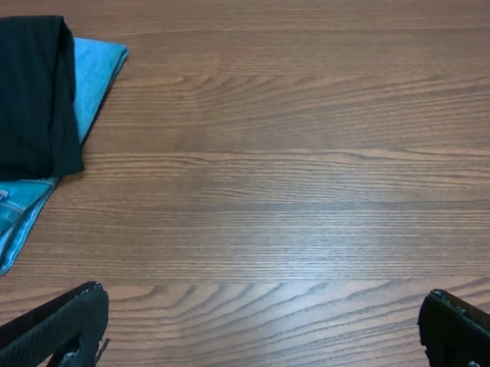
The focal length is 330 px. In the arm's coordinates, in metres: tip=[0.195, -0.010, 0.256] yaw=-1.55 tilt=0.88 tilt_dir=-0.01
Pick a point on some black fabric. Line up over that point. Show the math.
Black fabric: at (7, 123)
Where the gripper would land: (254, 323)
Gap right in the picture ≈ -0.269 m
Gap up in the picture ≈ 0.195 m
Picture right, in the arm's axes = (cos(yaw), sin(yaw)) = (cos(-1.55), sin(-1.55)) = (0.021, -1.000)
Picture up, in the arm's axes = (-sin(yaw), cos(yaw)) = (1.000, 0.021)
Move = gap right × picture right + gap up × picture up = -0.269 × (0.021, -1.000) + 0.195 × (1.000, 0.021) = (0.189, 0.273) m
Target = tip + move = (0.195, -0.010) + (0.189, 0.273) = (0.384, 0.263) m
Length of the move = √(0.189² + 0.273²) = 0.332 m
Already lined up (within 0.02 m)? 0.332 ≥ 0.02, so no
